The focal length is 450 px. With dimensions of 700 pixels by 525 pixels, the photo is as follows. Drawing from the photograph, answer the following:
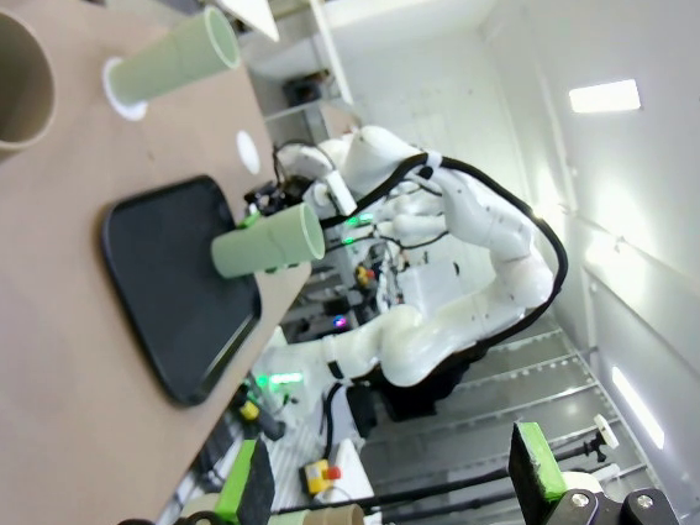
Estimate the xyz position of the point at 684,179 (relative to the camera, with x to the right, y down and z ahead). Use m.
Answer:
(2.075, -0.540, 2.226)

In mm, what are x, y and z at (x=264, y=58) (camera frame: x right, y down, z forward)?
(-780, -1878, 3818)

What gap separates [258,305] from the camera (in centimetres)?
77.2

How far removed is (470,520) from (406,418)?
94.4 cm

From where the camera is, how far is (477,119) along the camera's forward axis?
4918mm

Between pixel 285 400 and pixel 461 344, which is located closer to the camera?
pixel 461 344

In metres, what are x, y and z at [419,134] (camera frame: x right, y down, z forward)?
(0.794, -1.486, 5.032)

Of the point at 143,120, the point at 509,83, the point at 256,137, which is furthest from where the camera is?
the point at 509,83

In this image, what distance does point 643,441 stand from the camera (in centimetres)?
309.2

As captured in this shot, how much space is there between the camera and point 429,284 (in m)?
2.647

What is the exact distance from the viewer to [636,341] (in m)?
3.267

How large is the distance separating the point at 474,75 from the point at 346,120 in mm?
2735

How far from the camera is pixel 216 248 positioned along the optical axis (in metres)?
0.681

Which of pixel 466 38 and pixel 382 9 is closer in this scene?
pixel 382 9

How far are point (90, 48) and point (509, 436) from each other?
13.366 feet

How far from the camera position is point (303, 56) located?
4.058 m

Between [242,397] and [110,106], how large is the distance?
0.611 metres

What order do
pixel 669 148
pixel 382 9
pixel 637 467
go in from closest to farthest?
1. pixel 669 148
2. pixel 637 467
3. pixel 382 9

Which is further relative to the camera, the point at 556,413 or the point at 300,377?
the point at 556,413

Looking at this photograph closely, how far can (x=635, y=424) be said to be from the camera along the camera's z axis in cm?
321.3

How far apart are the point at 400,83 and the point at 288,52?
156.7 cm

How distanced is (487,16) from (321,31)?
7.230 feet

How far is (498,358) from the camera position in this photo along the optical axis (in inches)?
186.42
